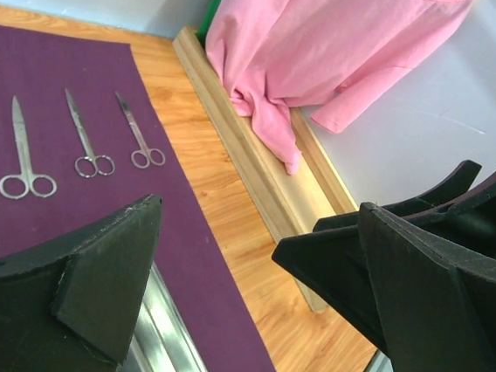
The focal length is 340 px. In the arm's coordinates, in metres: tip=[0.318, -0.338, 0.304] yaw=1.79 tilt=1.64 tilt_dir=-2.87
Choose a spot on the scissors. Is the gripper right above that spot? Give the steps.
Scissors: at (27, 177)
Where the gripper would land: (60, 354)
Gap right in the image ≈ -0.103 m
Gap up in the image ≈ 0.154 m
Image right, in the arm's axes = (cos(yaw), sin(yaw)) = (cos(1.79), sin(1.79)) = (-0.217, 0.976)
Image up, in the arm's axes = (-sin(yaw), cos(yaw)) = (-0.976, -0.217)
Move = gap right · image right + gap up · image up = -0.103 · (-0.217, 0.976) + 0.154 · (-0.976, -0.217) = (-0.128, -0.134) m
Goal = tip + move = (0.318, -0.338) + (-0.128, -0.134) = (0.190, -0.472) m
Distance to move = √((-0.128)² + (-0.134)²) = 0.185 m
Lined up (within 0.02 m)? 0.185 ≥ 0.02, so no
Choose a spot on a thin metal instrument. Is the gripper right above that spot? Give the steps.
Thin metal instrument: at (146, 153)
Where the gripper would land: (60, 354)
Gap right in the image ≈ 0.006 m
Gap up in the image ≈ 0.266 m
Image right, in the arm's axes = (cos(yaw), sin(yaw)) = (cos(1.79), sin(1.79)) = (-0.217, 0.976)
Image up, in the arm's axes = (-sin(yaw), cos(yaw)) = (-0.976, -0.217)
Move = gap right · image right + gap up · image up = 0.006 · (-0.217, 0.976) + 0.266 · (-0.976, -0.217) = (-0.261, -0.052) m
Goal = tip + move = (0.318, -0.338) + (-0.261, -0.052) = (0.057, -0.390) m
Distance to move = √((-0.261)² + (-0.052)²) = 0.266 m
Lined up (within 0.02 m)? 0.266 ≥ 0.02, so no
